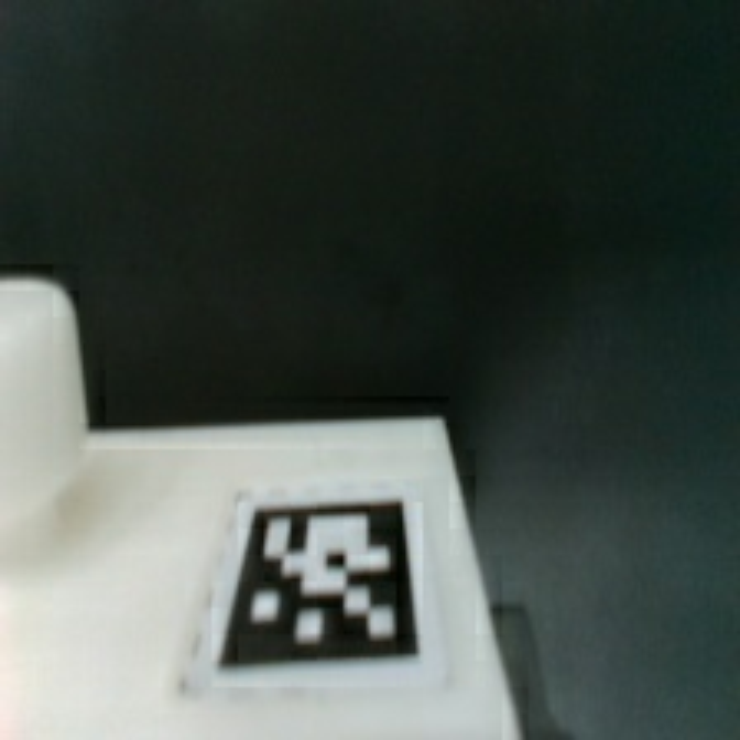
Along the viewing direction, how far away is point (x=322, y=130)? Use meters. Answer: 0.088 metres
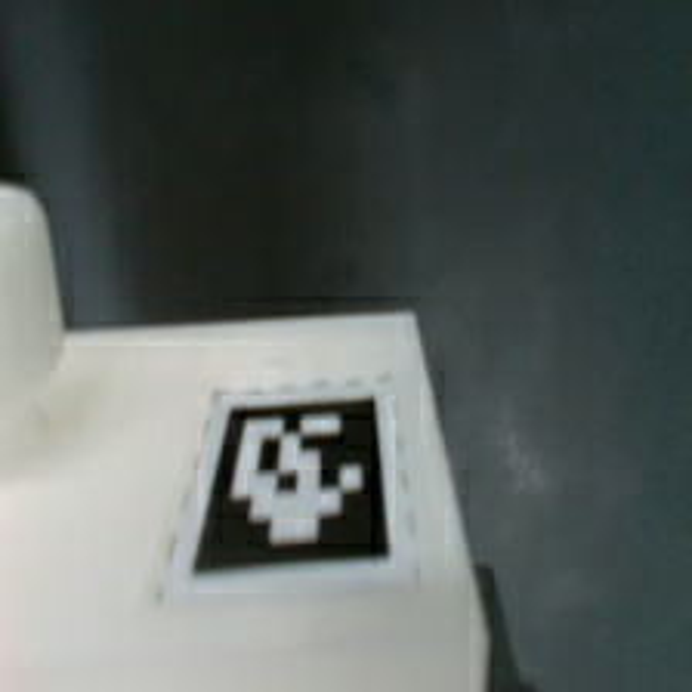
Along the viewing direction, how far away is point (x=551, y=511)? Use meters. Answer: 0.161 metres
